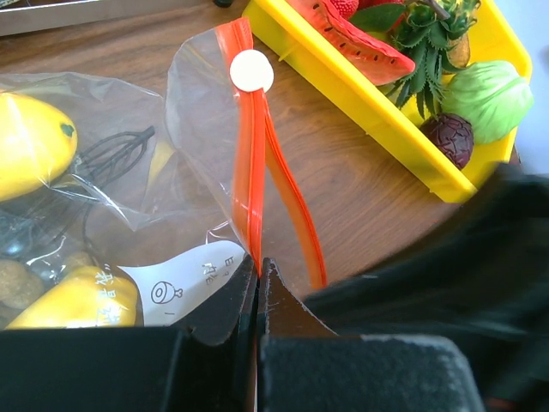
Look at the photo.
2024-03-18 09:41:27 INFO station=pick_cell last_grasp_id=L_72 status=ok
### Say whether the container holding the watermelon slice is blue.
No, the container is yellow.

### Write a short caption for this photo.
Gripper at a zip bag of toy produce

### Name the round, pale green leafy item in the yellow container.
A cabbage

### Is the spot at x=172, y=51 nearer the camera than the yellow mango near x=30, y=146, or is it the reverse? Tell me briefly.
It looks like the yellow mango near x=30, y=146 is nearer.

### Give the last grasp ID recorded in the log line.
L_72

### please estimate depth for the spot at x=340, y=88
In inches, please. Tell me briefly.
About 12.8 inches from the camera.

